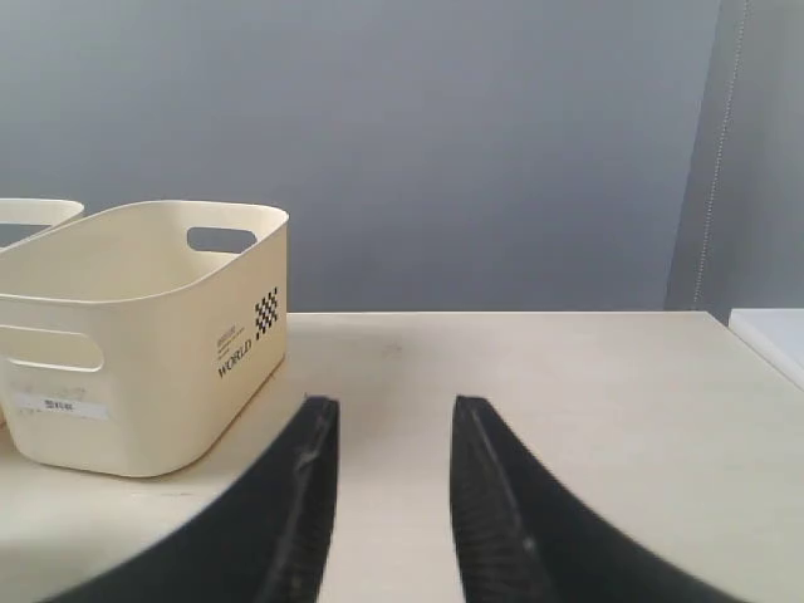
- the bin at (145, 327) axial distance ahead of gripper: 26 centimetres
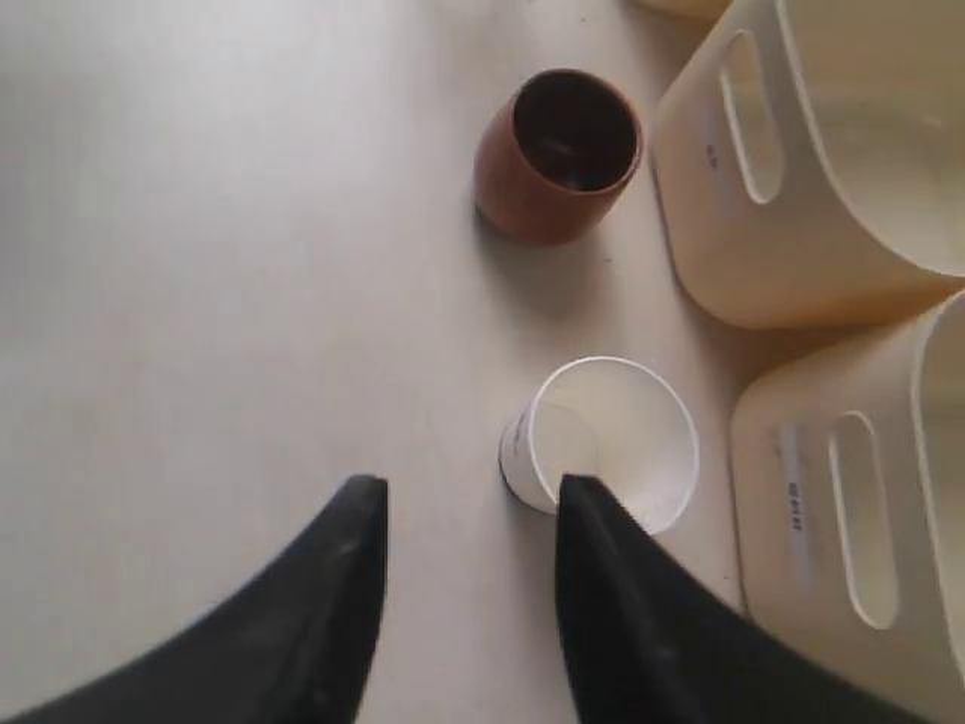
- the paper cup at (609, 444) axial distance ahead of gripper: 22 centimetres
